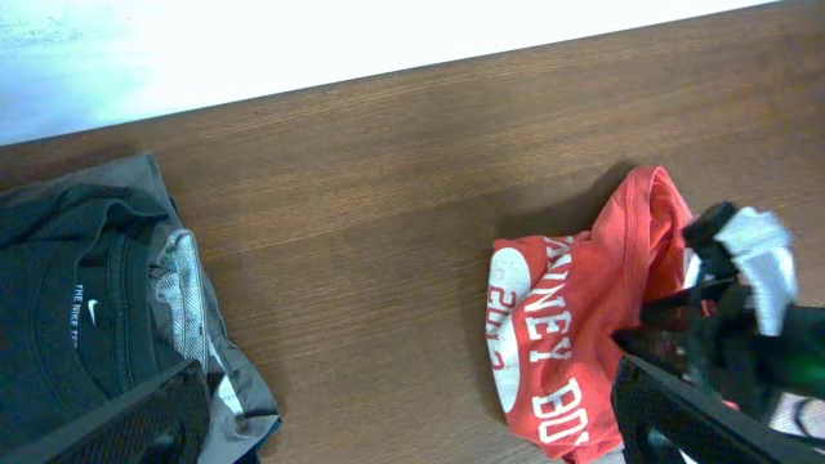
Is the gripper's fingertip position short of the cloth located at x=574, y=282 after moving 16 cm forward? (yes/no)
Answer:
Yes.
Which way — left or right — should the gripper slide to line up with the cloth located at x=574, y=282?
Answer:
Right.
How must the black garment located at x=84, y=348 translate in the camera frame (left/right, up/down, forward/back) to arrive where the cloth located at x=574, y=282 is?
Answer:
Right by 36.9 cm, up by 3.6 cm, forward by 8.2 cm.
